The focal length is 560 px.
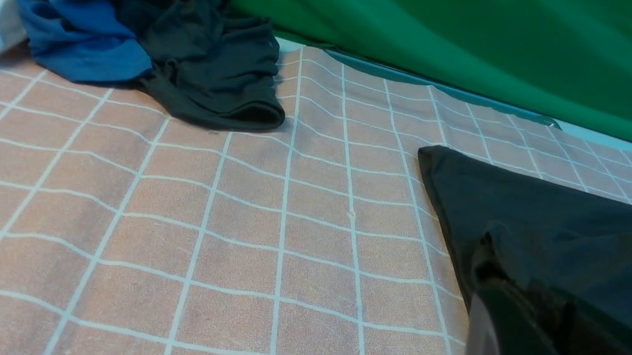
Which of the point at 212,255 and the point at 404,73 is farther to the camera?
the point at 404,73

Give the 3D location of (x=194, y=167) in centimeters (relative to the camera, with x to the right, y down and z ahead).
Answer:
(-8.1, -0.7, 37.1)

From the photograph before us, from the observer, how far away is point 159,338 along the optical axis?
255 millimetres

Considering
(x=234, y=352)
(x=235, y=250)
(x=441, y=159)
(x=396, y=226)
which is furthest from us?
(x=441, y=159)

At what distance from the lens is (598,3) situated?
601 millimetres

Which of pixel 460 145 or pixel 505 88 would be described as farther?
pixel 505 88

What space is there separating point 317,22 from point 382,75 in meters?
0.09

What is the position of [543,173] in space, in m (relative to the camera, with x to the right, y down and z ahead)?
(0.210, -0.004, 0.526)

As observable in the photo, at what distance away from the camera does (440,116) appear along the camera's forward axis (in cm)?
56.1

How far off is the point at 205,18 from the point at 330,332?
1.035 feet

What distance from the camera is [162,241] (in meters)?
0.31

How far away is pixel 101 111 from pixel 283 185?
0.451 ft

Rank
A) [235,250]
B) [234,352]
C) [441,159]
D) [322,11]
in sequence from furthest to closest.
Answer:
[322,11], [441,159], [235,250], [234,352]

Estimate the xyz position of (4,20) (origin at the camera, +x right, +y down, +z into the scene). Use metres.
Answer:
(-0.213, -0.107, 0.384)

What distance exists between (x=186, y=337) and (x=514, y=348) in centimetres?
19.7

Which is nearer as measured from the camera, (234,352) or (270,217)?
(234,352)

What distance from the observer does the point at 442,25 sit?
24.31 inches

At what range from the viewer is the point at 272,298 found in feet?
0.97

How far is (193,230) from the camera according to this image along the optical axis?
32.2 cm

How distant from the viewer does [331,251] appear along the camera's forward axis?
1.128 feet

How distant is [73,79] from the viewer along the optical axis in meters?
0.41

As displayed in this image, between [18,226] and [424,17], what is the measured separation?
0.47 meters

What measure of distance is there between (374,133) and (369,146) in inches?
1.00
